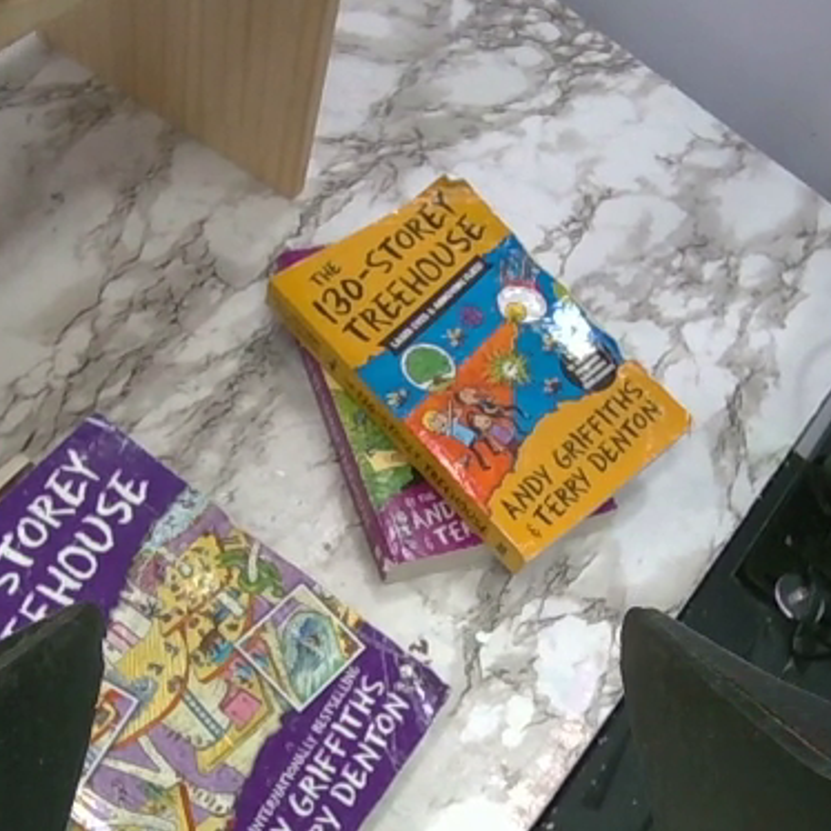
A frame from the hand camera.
Q1. If the purple book at 263,716 were spun around to face directly away from the orange-yellow book at 514,405, which side of the picture would it be facing, left or right?
A1. left

Q2. If the image were rotated by 180 degrees, would the purple book at 263,716 lie to the left or right of the orange-yellow book at 514,405?
A2. right

